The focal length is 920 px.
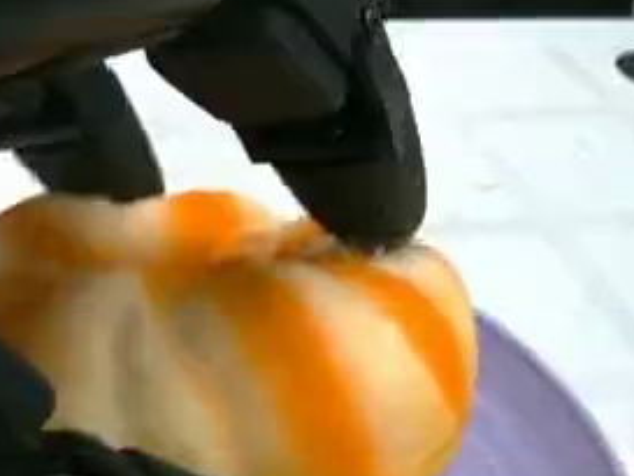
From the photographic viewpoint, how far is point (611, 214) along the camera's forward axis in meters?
0.38

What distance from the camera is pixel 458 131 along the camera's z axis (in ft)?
1.38

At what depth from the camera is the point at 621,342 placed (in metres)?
0.30

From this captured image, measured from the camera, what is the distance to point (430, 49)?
1.644 feet

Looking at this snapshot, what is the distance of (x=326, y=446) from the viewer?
0.12m

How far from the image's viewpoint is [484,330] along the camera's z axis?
0.26 m

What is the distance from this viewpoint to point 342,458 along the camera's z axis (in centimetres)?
12.2

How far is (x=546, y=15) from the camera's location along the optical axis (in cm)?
73.8

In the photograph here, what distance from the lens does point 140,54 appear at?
46.0cm
